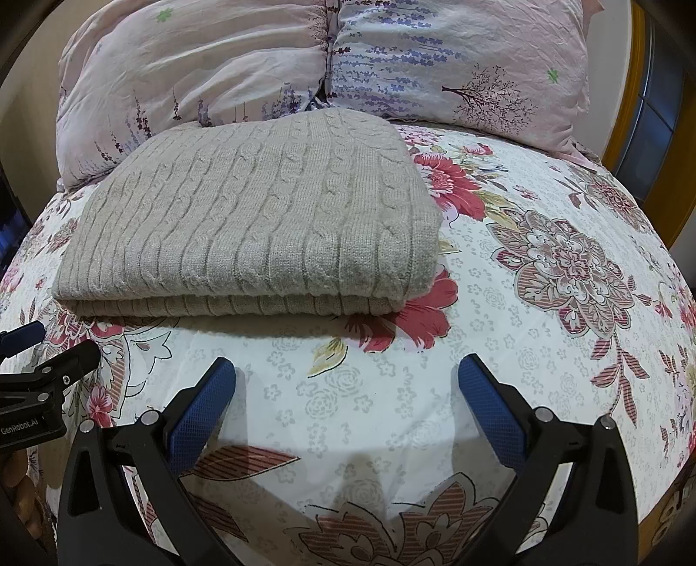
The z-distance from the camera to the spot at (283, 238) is 9.5 cm.
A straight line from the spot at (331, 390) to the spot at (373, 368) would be 2.0 cm long.
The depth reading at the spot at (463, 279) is 14.1 cm.
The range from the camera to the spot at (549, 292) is 13.4 cm.
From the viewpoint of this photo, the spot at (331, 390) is 10.5 cm away.
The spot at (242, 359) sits 11.3 cm from the camera.
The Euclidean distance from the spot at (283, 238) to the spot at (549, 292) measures 15.6 cm.
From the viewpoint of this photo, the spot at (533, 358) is 10.8 cm away.
